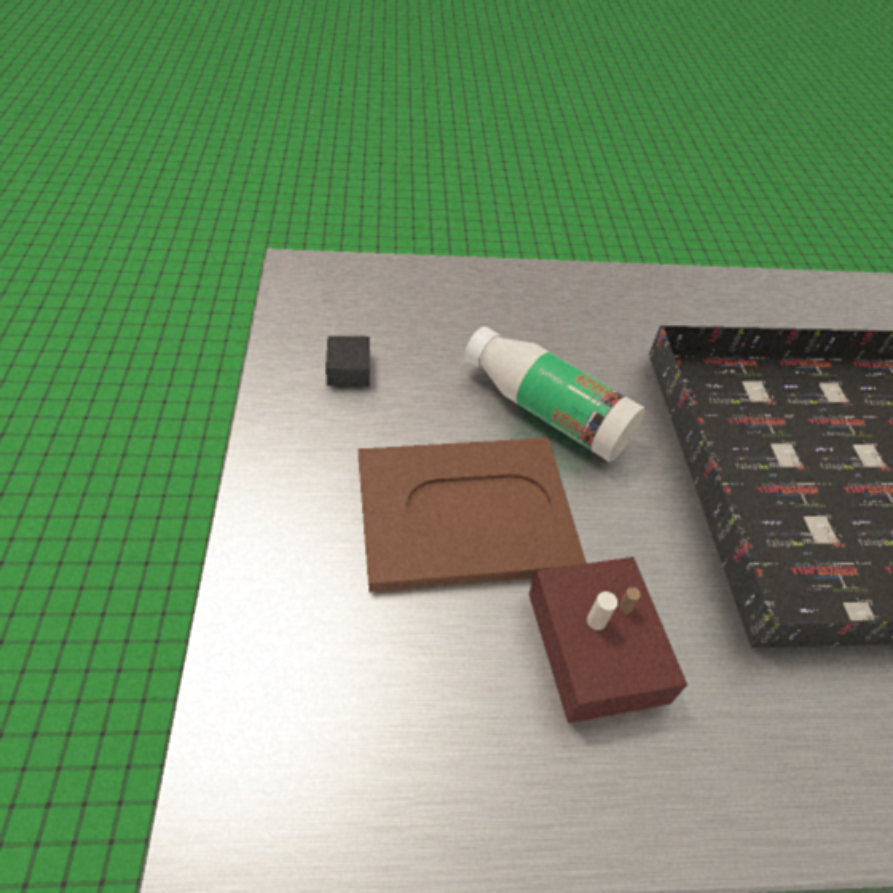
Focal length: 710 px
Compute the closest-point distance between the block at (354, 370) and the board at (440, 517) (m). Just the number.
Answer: 0.071
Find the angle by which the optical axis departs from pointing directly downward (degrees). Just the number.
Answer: 40
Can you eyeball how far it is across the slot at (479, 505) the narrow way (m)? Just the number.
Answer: 0.049
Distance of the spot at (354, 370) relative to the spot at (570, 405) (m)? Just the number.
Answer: 0.165
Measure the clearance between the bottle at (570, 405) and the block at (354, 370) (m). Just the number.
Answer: 0.074
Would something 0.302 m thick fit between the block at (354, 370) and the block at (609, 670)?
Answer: no
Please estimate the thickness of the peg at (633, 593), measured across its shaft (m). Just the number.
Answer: 0.008
